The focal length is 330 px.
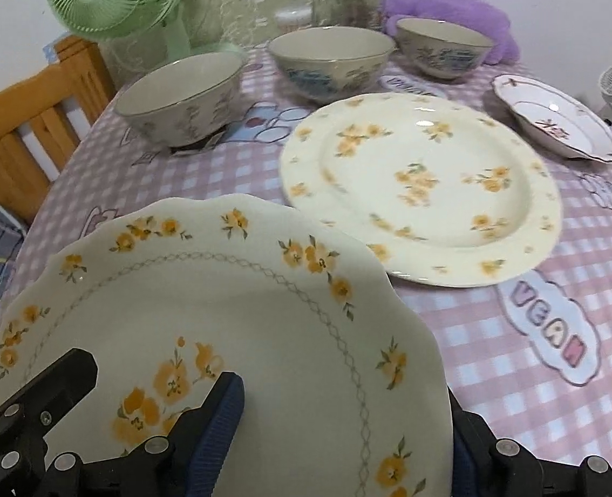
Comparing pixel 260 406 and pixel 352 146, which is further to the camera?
pixel 352 146

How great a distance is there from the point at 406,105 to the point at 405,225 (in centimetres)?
13.1

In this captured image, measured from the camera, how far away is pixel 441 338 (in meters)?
0.172

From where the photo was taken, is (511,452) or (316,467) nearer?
(511,452)

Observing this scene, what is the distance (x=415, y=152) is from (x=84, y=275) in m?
0.253

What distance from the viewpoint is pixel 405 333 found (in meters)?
0.098

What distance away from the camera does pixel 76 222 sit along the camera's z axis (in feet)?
0.886

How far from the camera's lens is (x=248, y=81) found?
396mm

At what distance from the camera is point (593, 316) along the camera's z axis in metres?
0.166

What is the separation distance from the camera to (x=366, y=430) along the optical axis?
93 mm

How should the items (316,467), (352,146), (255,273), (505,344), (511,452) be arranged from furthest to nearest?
(352,146)
(505,344)
(255,273)
(316,467)
(511,452)

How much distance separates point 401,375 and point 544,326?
144 mm

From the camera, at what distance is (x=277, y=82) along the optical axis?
383mm

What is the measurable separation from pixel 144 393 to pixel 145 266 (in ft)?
0.198

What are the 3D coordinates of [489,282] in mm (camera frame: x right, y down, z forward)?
(97, 16, 156)

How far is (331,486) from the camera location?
0.283 ft

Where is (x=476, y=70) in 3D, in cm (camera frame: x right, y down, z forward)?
(24.6, -27.8, 40.2)

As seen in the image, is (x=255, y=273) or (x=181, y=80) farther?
(x=181, y=80)

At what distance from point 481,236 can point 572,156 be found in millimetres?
196

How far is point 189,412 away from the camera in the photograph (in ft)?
0.277

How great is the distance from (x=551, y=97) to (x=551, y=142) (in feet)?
0.468

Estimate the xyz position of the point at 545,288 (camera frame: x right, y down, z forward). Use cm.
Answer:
(16.4, 2.2, 18.4)

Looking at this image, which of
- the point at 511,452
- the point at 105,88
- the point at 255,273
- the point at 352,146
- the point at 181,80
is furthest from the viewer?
the point at 105,88
